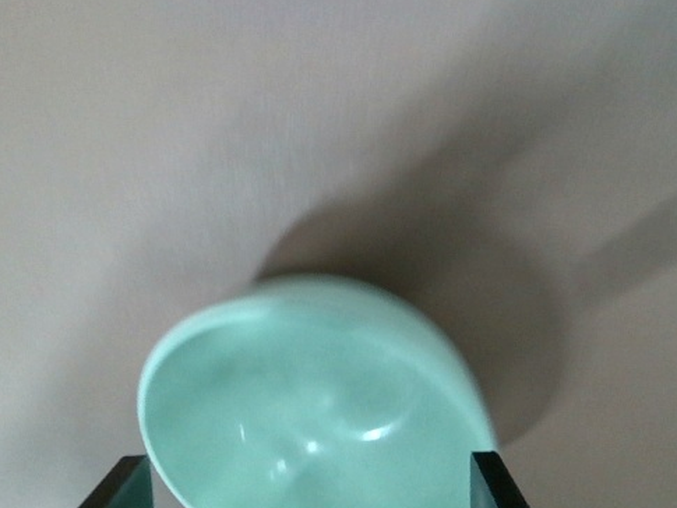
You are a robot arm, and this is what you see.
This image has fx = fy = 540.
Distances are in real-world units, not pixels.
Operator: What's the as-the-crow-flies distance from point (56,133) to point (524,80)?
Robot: roughly 19 cm
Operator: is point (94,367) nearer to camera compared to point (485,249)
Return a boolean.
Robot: false
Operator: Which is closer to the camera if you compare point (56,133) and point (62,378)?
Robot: point (56,133)
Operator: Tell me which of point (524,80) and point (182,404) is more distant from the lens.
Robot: point (182,404)
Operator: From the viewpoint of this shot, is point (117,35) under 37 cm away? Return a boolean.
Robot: true
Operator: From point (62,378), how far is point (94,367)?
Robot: roughly 3 cm
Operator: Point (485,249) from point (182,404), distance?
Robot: roughly 14 cm
